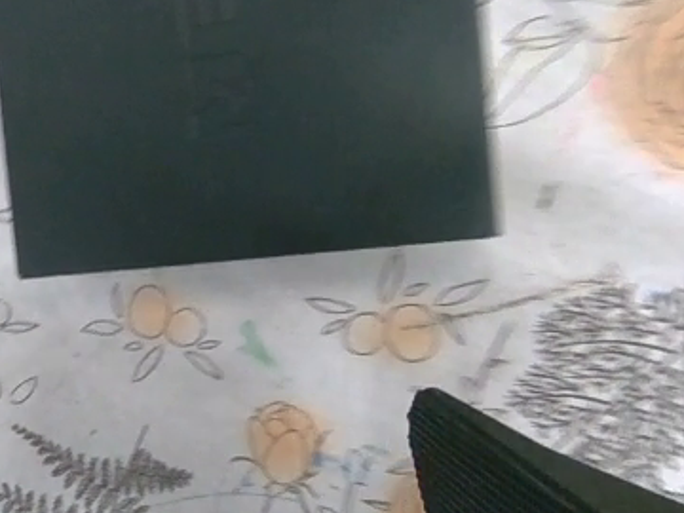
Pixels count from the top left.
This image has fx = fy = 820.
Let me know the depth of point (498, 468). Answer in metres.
0.114 metres
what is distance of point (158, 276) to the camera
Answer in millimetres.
191 millimetres
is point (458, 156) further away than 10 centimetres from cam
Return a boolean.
true
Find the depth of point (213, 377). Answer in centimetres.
19.0 centimetres
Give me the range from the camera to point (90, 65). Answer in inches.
7.5 inches
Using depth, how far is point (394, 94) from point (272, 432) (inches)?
3.2 inches
